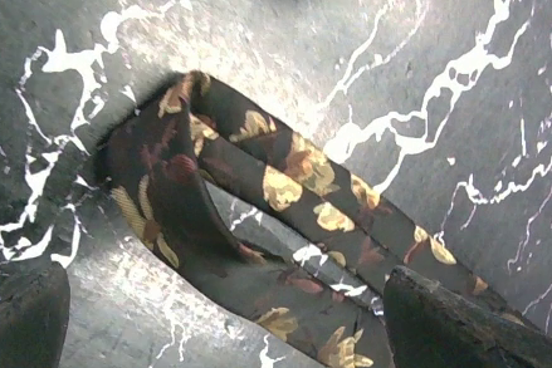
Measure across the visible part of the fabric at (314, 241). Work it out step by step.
True size ≈ 7.3 cm
Edges: (254, 322), (360, 180)
Size in pixels = √((360 − 254)² + (322 − 180)²) = 177 px
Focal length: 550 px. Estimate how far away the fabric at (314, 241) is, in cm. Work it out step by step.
Depth = focal length × true size ÷ size in pixels = 550 × 7.3 ÷ 177 = 22.7 cm
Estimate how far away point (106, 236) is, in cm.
20.7
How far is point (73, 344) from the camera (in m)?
0.213
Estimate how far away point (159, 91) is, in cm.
20.0
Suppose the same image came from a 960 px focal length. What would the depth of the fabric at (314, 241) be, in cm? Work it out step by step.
Depth = focal length × true size ÷ size in pixels = 960 × 7.3 ÷ 177 = 39.6 cm
